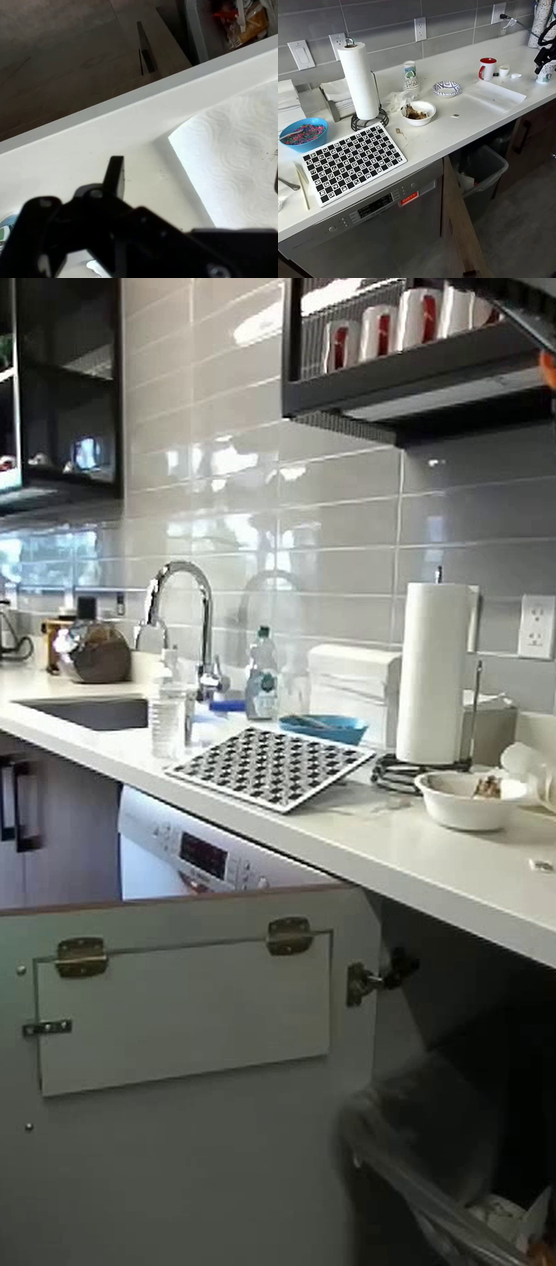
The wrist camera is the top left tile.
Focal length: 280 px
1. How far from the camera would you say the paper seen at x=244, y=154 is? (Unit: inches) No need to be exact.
The camera is 14 inches from the paper seen at x=244, y=154.
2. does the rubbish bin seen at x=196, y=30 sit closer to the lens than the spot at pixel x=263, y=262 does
no
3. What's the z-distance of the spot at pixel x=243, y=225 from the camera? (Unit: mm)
That's 420 millimetres.
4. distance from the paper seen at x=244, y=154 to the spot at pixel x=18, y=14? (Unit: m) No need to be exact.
About 1.02 metres apart.
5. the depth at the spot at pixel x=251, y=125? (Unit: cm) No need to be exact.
About 33 centimetres.
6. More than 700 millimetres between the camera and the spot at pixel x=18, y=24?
yes
